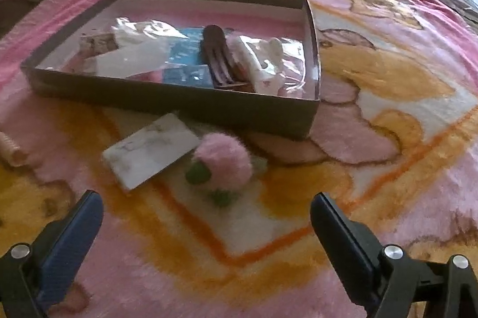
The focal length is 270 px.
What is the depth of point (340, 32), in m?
0.35
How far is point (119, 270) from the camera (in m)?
0.14
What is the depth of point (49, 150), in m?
0.21
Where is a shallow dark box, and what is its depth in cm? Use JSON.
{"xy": [284, 16], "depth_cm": 35.2}
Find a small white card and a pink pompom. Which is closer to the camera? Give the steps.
Small white card: pixel (156, 146), depth ≈ 19.4 cm
Pink pompom: pixel (220, 152), depth ≈ 16.1 cm
Comparison: 16.1 < 19.4
Closer: pink pompom
